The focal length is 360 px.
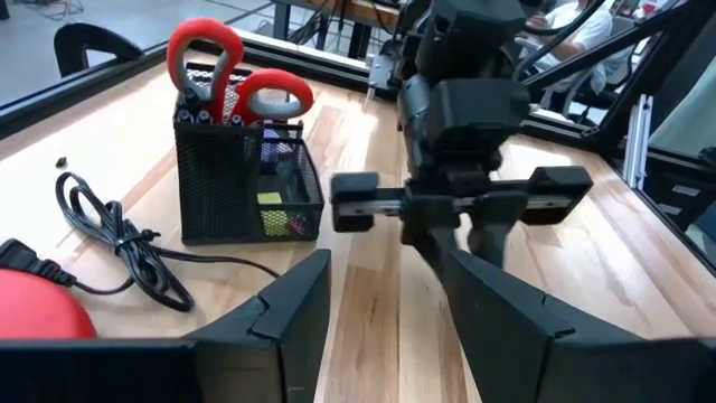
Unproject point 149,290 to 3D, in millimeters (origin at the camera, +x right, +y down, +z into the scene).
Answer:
(-124, 51, 212)

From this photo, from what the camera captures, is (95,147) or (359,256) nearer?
(359,256)

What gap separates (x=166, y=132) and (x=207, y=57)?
0.252 m

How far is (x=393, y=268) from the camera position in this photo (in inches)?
11.74

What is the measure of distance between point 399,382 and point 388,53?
62.2 cm

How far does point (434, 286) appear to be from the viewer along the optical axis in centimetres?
29.2

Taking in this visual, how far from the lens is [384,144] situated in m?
0.473

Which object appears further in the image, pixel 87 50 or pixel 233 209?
pixel 87 50

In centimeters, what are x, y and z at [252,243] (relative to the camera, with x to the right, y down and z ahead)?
(-8.5, 3.1, 28.4)

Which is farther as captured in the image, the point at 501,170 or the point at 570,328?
the point at 501,170

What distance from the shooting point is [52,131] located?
0.340 m

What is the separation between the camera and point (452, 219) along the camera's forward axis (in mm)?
250

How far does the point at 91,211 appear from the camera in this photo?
0.270 metres

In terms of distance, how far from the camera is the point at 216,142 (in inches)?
8.83

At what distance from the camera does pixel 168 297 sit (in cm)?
21.6

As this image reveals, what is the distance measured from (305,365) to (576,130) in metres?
0.710

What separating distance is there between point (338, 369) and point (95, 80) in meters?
0.423

